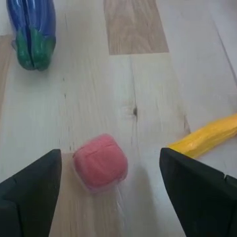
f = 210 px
<question>The purple eggplant located at x=31, y=30 — how far ahead of the fingertips along the approach axis? (in inches)</question>
<answer>2.0 inches</answer>
<question>For the gripper to line up with the purple eggplant located at x=31, y=30, what vertical move in the tool frame is needed? (in inches)</question>
<answer>up by 2.4 inches</answer>
<question>What is the full left/right, up/down, forward/back move of the jaws toward the yellow vegetable located at x=212, y=133? (in inches)</question>
<answer>right by 2.4 inches; up by 0.2 inches; forward by 0.7 inches</answer>
<question>The purple eggplant located at x=31, y=30 sideways from the fingers: how far? (in inches)</question>
<answer>left by 1.9 inches</answer>
